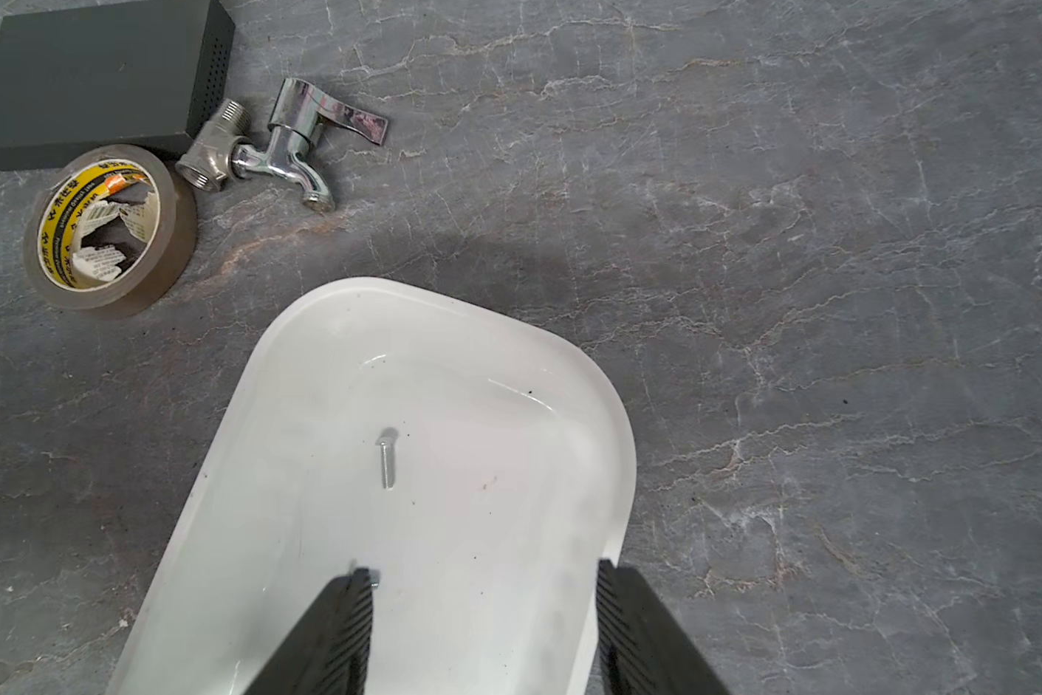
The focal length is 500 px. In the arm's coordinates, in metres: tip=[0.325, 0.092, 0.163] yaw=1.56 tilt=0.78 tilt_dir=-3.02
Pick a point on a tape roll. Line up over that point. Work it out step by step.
Tape roll: pixel (111, 168)
Going straight down, the gripper lands at: (523, 548)
Gap right in the picture ≈ -0.254 m
Gap up in the picture ≈ 0.201 m
Picture right, in the arm's axes = (cos(yaw), sin(yaw)) = (cos(1.56), sin(1.56)) = (0.011, 1.000)
Picture up, in the arm's axes = (-sin(yaw), cos(yaw)) = (-1.000, 0.011)
Move = gap right * picture right + gap up * picture up = -0.254 * (0.011, 1.000) + 0.201 * (-1.000, 0.011) = (-0.204, -0.252) m
Goal = tip + move = (0.325, 0.092) + (-0.204, -0.252) = (0.121, -0.160) m
Distance to move = sqrt((-0.204)^2 + (-0.252)^2) = 0.324 m
Already lined up (within 0.02 m)? 0.324 >= 0.02, so no
